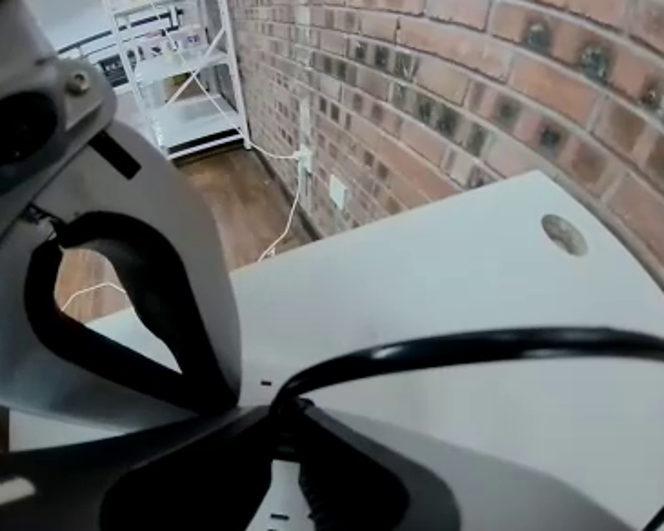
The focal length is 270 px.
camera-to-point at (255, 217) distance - 133 centimeters
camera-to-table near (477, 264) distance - 21 centimeters
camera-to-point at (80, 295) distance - 98 centimeters
